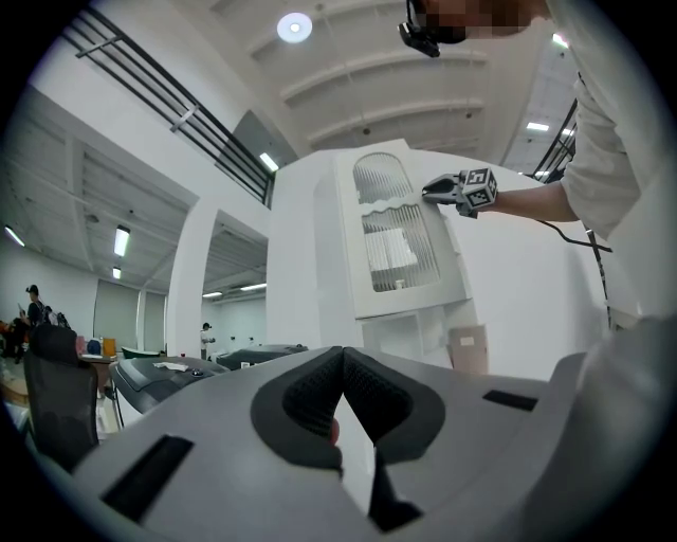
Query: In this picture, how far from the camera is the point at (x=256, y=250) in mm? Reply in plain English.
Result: It's roughly 2694 mm from the lens.
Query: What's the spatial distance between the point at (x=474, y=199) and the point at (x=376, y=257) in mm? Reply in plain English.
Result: Just about 303 mm.
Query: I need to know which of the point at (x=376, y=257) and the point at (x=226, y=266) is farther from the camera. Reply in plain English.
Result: The point at (x=226, y=266) sits farther back.
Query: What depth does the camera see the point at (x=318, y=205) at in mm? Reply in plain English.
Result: 714 mm from the camera.
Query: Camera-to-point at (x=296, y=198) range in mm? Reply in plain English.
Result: It's 2020 mm away.
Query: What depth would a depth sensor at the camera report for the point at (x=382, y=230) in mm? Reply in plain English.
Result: Around 470 mm.
